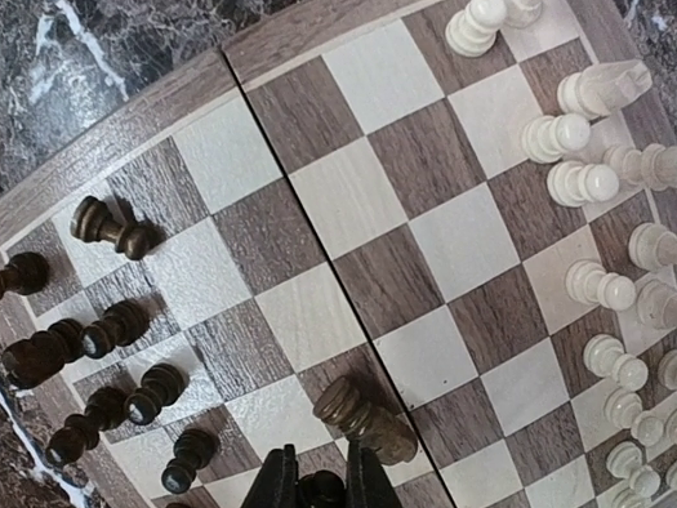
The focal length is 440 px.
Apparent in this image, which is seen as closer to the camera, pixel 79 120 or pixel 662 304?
pixel 662 304

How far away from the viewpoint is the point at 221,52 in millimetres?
133

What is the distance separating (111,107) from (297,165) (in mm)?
91

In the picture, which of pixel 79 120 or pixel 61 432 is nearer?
pixel 61 432

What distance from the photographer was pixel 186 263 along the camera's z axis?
14.4cm

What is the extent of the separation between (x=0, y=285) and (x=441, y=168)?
15.6 cm

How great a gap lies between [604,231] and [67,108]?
0.733ft

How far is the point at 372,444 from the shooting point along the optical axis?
0.138m

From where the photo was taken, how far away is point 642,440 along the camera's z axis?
0.421 feet

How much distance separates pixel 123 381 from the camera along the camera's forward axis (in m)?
0.152

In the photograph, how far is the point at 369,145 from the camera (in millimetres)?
138

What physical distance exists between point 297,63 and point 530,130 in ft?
0.259

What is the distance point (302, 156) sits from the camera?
138 mm

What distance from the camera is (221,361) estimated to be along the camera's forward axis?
0.150m

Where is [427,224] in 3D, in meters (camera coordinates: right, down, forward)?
(0.029, -0.009, 0.141)

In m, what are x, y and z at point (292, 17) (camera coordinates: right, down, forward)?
(-0.015, -0.078, 0.131)

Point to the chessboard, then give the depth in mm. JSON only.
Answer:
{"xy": [112, 145], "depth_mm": 138}
